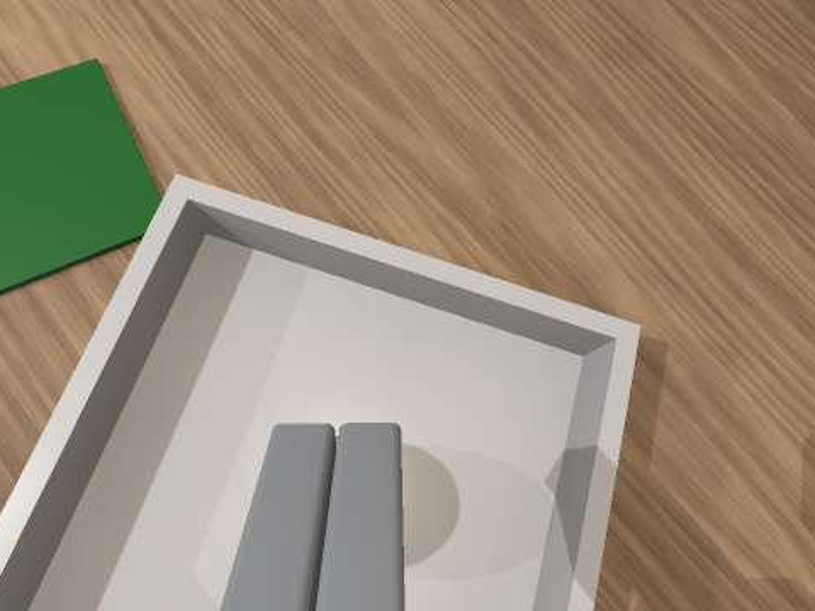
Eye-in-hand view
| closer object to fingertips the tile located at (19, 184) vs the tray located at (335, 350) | The tray |
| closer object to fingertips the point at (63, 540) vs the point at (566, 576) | The point at (566, 576) |
